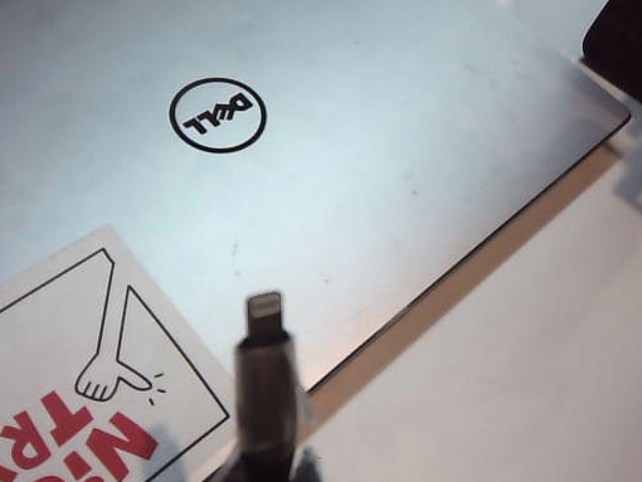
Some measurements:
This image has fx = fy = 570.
Hey, how wide's the sticker at x=219, y=116?
0.040 meters
distance from the sticker at x=219, y=116 to the silver Dell laptop at x=306, y=120?
0.037 meters
So how far away from us is the silver Dell laptop at x=306, y=120 in this picture?
0.248 meters
distance from camera to the sticker at x=219, y=116?
0.243 meters
